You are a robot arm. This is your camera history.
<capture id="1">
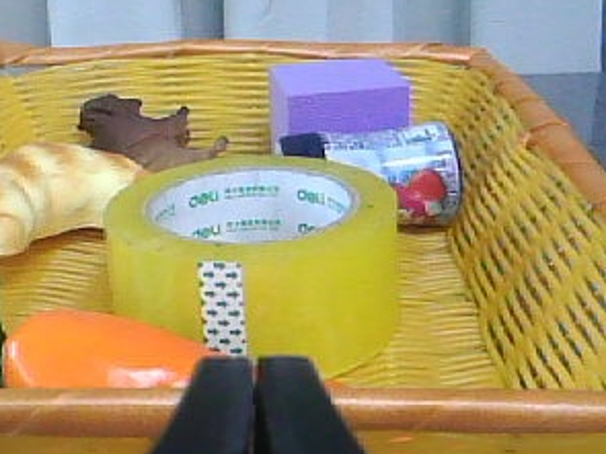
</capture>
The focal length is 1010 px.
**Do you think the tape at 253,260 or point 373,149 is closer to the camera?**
tape at 253,260

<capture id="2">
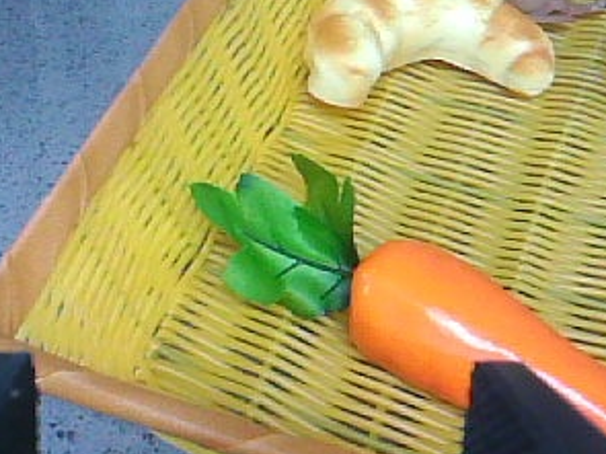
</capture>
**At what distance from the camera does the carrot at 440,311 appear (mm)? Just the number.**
312

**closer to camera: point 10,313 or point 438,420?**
point 10,313

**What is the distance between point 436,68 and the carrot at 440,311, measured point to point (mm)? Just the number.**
163

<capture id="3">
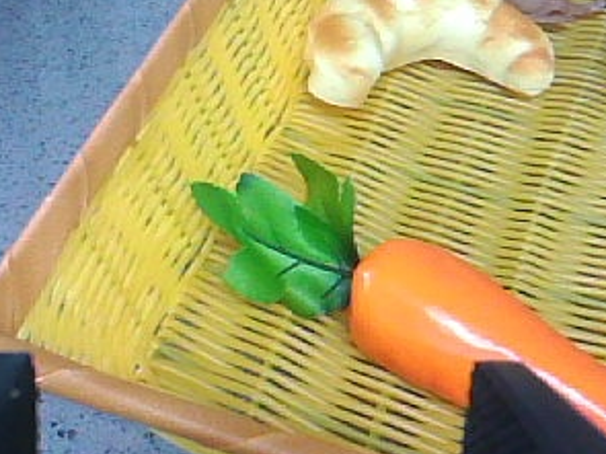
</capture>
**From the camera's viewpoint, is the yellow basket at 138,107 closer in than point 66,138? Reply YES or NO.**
YES

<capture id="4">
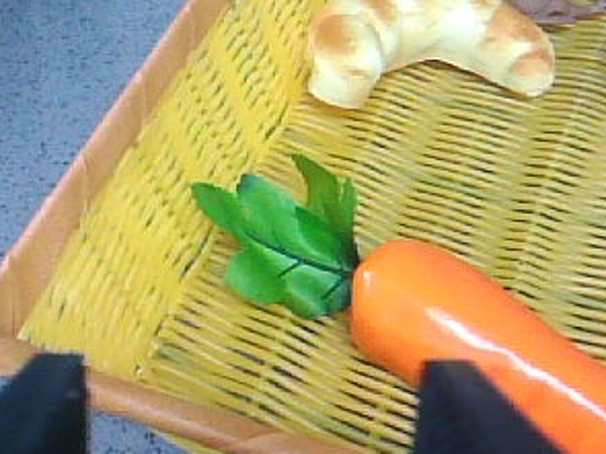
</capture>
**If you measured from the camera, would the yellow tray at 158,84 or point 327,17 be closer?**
yellow tray at 158,84

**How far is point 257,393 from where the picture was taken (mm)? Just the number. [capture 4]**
321

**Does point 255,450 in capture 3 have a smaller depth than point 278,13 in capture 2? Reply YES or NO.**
YES

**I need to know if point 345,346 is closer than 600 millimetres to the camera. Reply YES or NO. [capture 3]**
YES

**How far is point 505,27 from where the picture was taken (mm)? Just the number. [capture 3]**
430

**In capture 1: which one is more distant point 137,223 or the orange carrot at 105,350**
point 137,223

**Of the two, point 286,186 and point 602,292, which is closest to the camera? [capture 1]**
point 602,292

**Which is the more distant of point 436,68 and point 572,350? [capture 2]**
point 436,68

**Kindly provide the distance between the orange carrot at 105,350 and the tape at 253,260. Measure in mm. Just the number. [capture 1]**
58

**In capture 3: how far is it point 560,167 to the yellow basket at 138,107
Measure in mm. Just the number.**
180

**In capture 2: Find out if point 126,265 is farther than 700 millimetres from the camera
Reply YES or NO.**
NO

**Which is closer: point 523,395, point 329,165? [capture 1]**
point 523,395

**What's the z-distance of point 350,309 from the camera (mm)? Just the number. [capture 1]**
346

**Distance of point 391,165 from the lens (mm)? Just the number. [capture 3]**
404

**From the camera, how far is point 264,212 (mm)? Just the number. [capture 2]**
338

